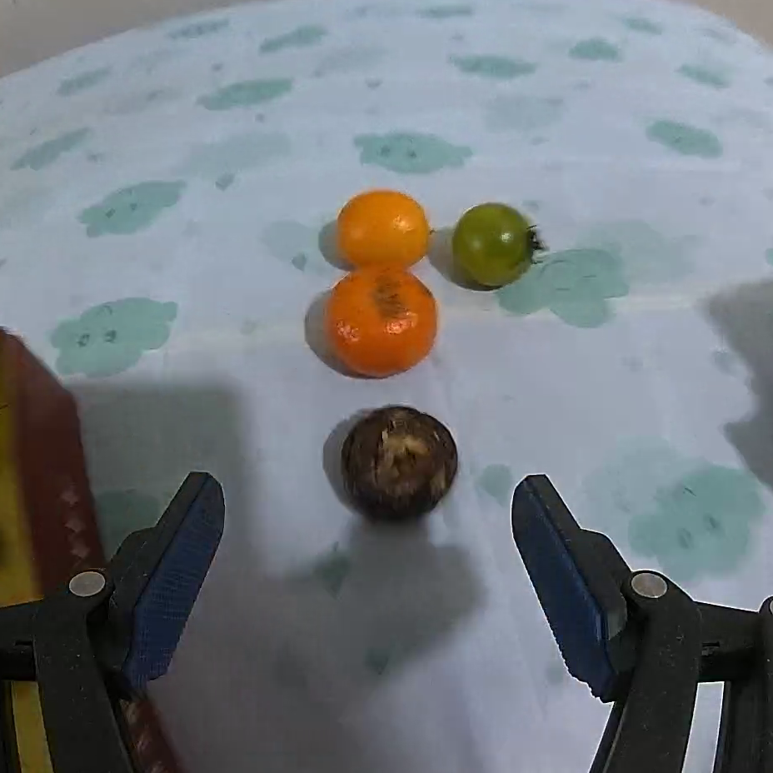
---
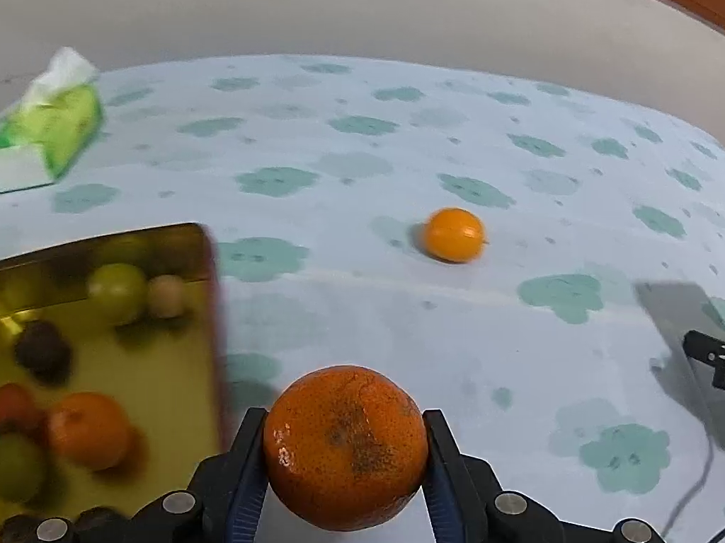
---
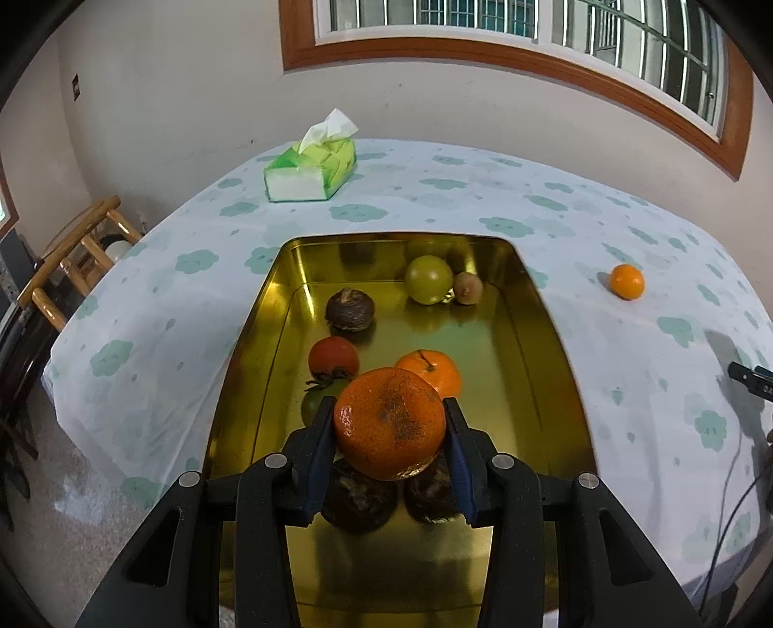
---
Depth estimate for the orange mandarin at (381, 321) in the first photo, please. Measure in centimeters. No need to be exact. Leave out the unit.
18
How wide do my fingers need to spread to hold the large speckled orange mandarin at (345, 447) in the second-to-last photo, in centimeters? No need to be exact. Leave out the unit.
4
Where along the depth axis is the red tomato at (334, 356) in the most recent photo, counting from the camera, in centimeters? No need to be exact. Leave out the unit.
17
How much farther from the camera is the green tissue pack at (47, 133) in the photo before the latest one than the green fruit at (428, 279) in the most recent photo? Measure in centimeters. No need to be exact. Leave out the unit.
12
